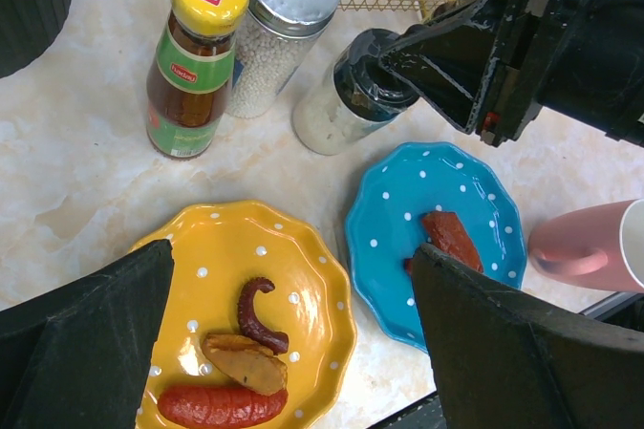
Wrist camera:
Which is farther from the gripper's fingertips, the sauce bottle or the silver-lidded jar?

silver-lidded jar

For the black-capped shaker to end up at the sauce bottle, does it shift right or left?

left

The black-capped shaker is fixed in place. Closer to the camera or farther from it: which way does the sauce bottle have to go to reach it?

farther

